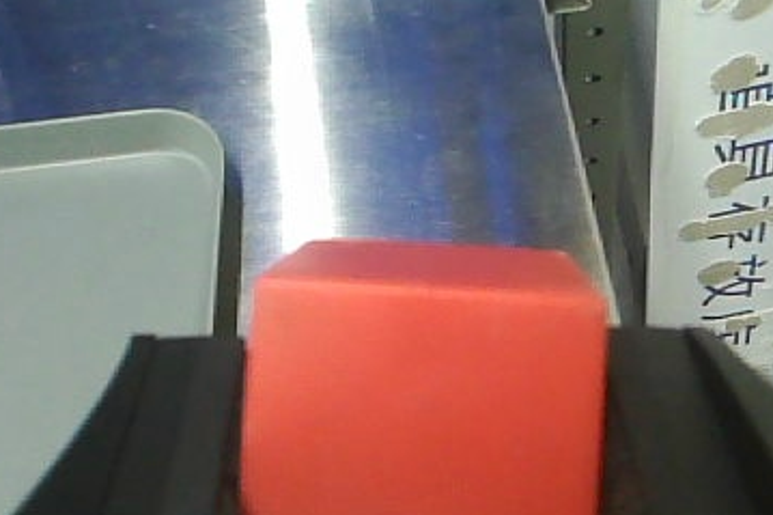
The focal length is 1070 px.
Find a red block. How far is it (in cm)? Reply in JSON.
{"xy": [425, 378], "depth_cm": 9.6}
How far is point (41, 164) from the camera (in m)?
0.424
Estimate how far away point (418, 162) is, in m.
0.415
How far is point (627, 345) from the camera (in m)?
0.108
